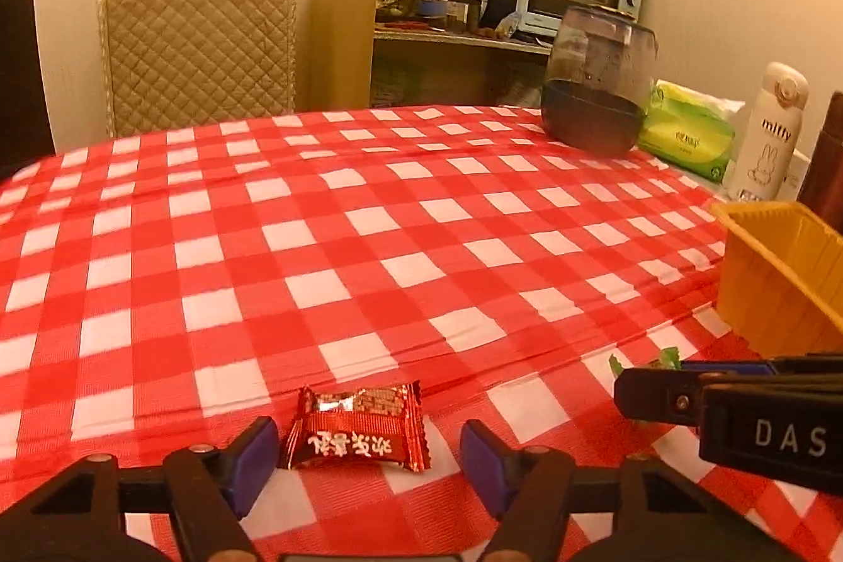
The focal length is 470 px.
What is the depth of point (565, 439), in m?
0.174
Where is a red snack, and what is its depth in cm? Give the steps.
Position in the image: (370, 422)
Opposite edges: (292, 423), (422, 427)
Apparent size = √((422 − 292)² + (427 − 423)²) = 130 px
Real size ≈ 4.7 cm
Distance from the camera = focal length × real size / apparent size = 470 × 4.7 / 130 = 17.0 cm
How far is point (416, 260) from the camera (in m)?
0.266
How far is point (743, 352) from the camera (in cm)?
22.1
